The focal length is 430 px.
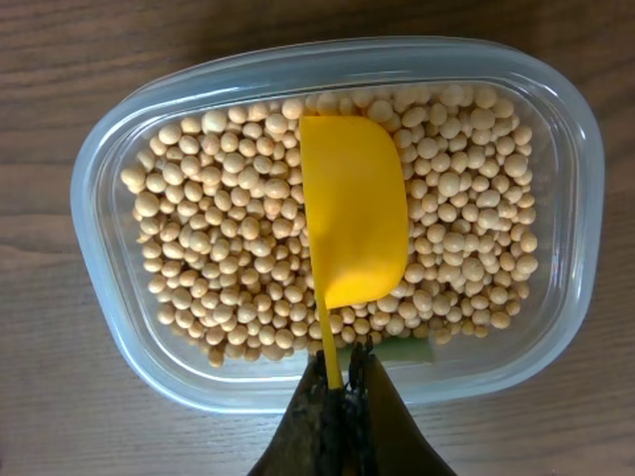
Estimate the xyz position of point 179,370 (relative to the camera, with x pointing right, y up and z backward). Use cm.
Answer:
(-5.1, -4.9, -16.1)

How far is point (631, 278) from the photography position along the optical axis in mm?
213

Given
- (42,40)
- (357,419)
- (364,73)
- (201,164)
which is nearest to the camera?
(357,419)

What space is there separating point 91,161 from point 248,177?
0.151 feet

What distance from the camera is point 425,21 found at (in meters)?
0.174

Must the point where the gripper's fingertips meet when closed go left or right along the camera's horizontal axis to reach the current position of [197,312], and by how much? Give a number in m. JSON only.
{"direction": "left", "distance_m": 0.046}

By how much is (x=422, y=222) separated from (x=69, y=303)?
19.1 cm

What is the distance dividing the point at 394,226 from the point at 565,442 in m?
0.220

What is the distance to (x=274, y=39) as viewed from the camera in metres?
0.179

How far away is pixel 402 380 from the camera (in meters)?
0.163

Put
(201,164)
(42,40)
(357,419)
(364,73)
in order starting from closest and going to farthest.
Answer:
(357,419)
(364,73)
(201,164)
(42,40)

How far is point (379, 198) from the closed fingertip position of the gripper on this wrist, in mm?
59

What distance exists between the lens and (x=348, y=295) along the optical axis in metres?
0.133

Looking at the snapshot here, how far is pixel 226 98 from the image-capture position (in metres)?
0.122

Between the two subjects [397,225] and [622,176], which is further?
[622,176]

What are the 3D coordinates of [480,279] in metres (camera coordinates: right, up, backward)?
(0.060, -0.015, -0.155)

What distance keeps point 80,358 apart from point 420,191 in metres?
0.213

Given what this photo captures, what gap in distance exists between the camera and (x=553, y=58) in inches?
6.96

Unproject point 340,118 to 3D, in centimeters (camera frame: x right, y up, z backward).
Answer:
(0.7, 3.6, -13.0)

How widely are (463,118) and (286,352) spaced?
10.4 cm

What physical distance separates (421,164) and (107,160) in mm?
98

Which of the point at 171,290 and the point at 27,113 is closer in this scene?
the point at 171,290

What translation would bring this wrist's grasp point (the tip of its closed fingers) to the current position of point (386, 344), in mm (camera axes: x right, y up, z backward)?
(24, -7, -73)

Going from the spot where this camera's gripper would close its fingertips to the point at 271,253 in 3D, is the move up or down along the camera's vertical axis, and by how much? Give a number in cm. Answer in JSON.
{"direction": "up", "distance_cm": 2.9}

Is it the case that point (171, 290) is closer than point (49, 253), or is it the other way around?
point (171, 290)

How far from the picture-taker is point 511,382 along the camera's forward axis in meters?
0.150

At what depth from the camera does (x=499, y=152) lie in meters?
0.142
